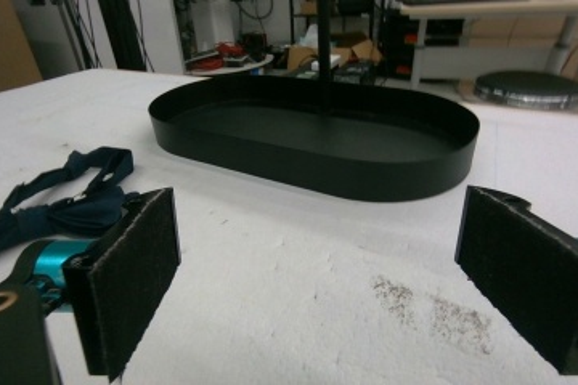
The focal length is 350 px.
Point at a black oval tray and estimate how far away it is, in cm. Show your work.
Pixel: (379, 148)
Opposite edges: (153, 121), (472, 154)
Size in pixels = √((472 − 153)² + (154 − 121)²) = 321 px
True size ≈ 24.5 cm
Distance = focal length × true size / size in pixels = 350 × 24.5 / 321 = 26.7 cm
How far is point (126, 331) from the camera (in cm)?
7.3
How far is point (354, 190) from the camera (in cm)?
22.6
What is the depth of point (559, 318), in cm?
6.9
